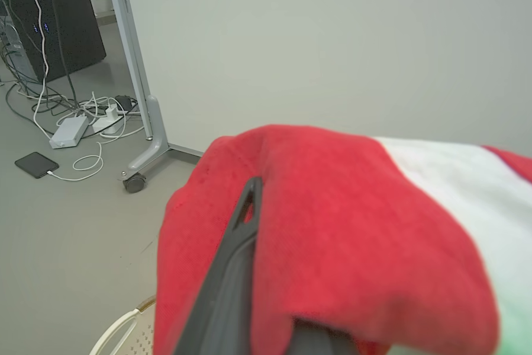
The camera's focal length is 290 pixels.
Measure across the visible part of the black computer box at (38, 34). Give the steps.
True span ~ 57.7 cm
Opposite edges: (2, 43), (96, 20)
Apparent span = sqrt((96 - 2)**2 + (43 - 20)**2) = 97 px
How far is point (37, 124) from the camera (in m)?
1.221
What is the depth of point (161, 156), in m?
1.042
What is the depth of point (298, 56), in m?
0.623
